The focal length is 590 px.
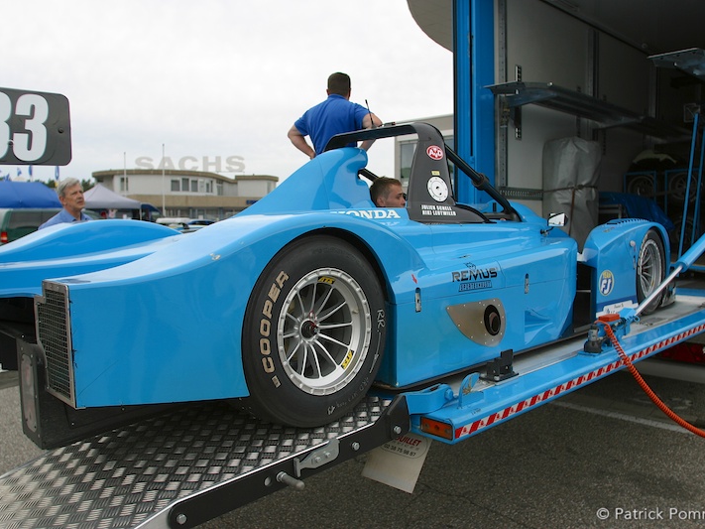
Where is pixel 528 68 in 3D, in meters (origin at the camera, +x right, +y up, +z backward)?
(1.92, 2.12, -6.44)

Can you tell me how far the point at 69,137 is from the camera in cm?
214

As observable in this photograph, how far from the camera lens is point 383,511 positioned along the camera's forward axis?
3169 mm

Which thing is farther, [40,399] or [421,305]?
[421,305]

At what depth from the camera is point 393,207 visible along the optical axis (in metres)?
3.24

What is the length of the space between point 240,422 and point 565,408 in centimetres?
335

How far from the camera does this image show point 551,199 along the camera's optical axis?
23.6ft

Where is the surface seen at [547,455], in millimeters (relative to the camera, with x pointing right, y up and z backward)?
(1280, -1248, -3883)

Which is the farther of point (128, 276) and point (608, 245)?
point (608, 245)

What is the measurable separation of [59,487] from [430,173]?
2267 mm

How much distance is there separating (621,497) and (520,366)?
93 centimetres

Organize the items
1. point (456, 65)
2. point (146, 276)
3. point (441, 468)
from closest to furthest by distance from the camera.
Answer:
point (146, 276)
point (441, 468)
point (456, 65)

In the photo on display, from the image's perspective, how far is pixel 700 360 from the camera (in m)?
4.78

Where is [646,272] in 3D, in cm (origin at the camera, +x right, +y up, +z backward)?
(239, -6, -483)

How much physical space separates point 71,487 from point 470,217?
2.42 m

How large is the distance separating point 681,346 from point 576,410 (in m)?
1.02

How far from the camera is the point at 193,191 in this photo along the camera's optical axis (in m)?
58.4

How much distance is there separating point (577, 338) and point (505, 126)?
9.80 ft

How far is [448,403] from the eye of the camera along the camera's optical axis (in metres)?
2.52

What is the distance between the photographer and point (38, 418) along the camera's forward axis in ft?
6.55

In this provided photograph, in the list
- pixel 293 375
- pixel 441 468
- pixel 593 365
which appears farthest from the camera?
pixel 441 468

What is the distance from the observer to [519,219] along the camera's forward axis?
13.4ft

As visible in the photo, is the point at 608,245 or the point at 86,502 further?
the point at 608,245
